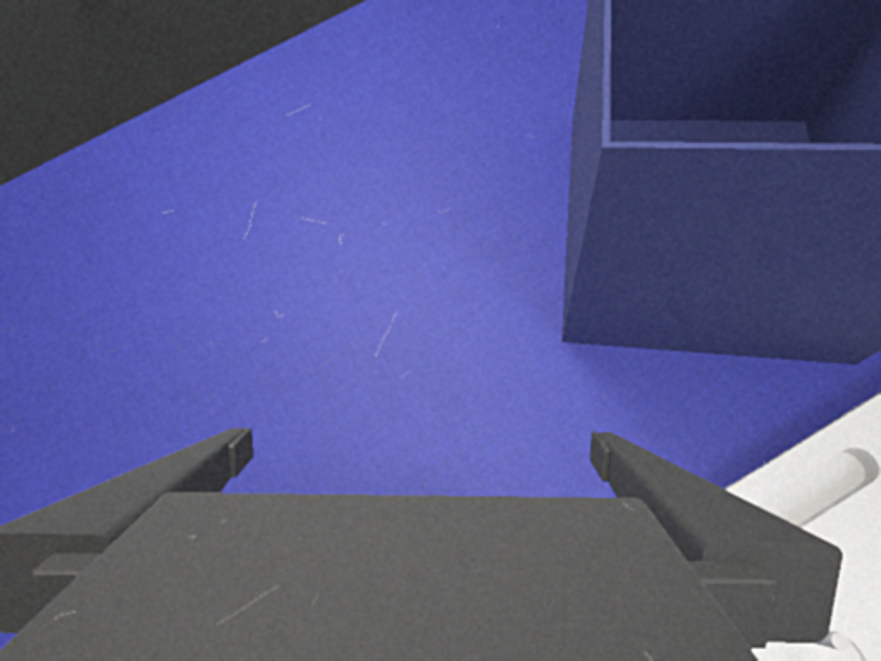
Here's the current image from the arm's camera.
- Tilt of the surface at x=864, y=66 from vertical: 0 deg
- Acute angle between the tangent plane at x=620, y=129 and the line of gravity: 89 deg
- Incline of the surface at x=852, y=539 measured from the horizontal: 0 deg
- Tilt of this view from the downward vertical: 26 deg
